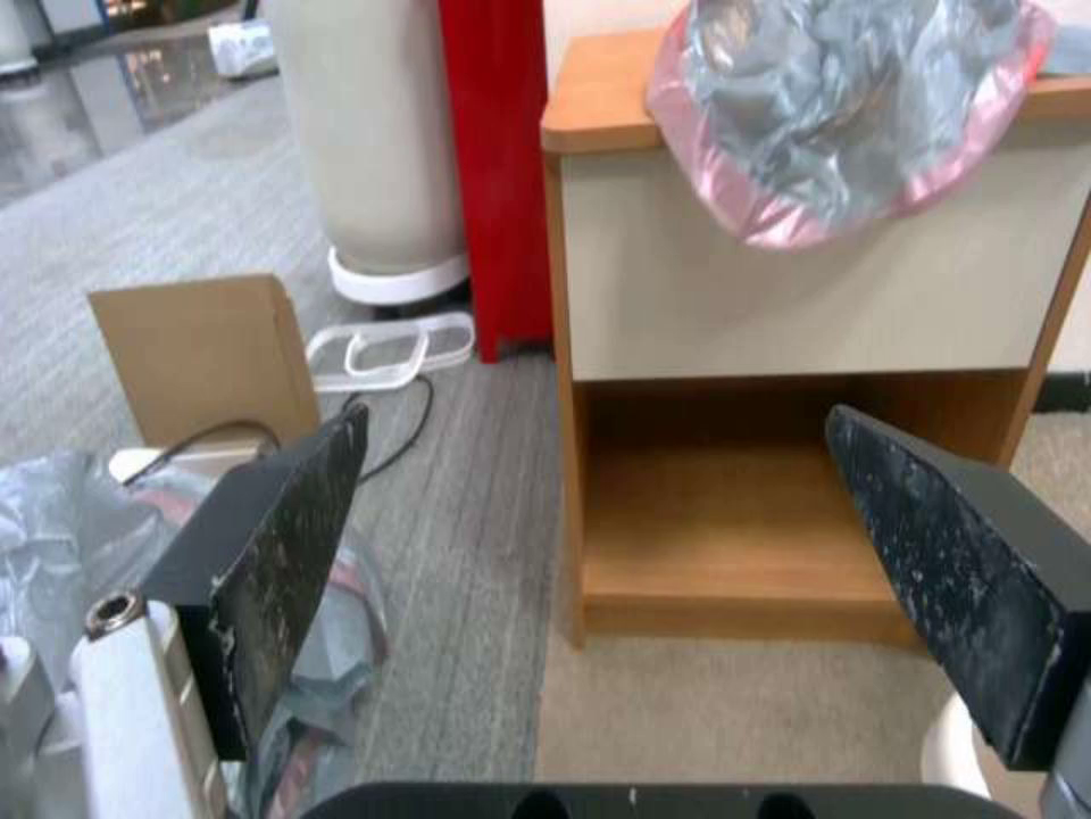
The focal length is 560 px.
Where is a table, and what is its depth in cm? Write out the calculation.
Pixel: (796, 296)
Endpoints: (559, 337), (1055, 343)
Span in the image = sqrt((1055 - 559)^2 + (343 - 337)^2) = 496 px
True span: about 38.3 cm
Depth = focal length * true span / span in the image = 560 * 38.3 / 496 = 43.2 cm
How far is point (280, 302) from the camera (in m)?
0.87
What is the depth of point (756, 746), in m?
0.55
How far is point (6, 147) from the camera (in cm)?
277.3
